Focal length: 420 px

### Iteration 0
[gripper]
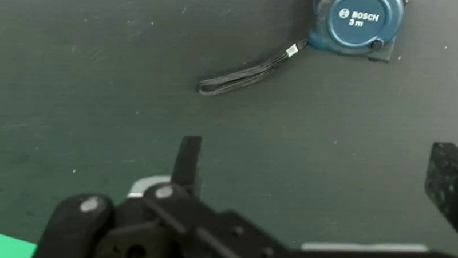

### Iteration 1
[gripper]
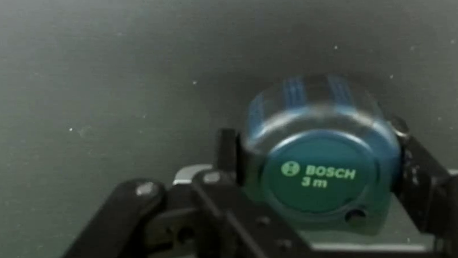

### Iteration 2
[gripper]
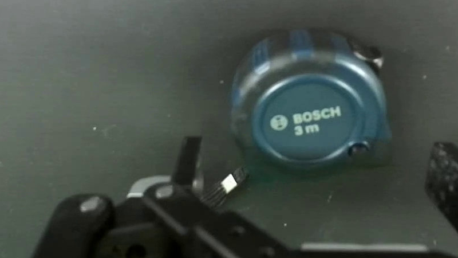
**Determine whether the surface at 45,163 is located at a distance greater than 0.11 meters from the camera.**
Yes

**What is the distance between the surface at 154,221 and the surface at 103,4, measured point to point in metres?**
~0.107 meters

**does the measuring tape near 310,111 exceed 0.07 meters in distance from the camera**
Yes

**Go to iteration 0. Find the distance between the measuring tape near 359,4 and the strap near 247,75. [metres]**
~0.107 meters

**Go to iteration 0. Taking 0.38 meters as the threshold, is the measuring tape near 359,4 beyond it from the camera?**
No

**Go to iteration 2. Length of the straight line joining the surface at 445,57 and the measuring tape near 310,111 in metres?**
~0.071 meters

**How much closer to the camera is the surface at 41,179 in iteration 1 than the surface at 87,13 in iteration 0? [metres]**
0.106 meters

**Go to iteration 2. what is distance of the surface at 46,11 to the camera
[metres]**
~0.181 meters

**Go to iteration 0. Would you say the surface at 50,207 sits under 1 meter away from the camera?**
Yes

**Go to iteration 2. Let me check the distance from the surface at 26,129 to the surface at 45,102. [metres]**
~0.020 meters

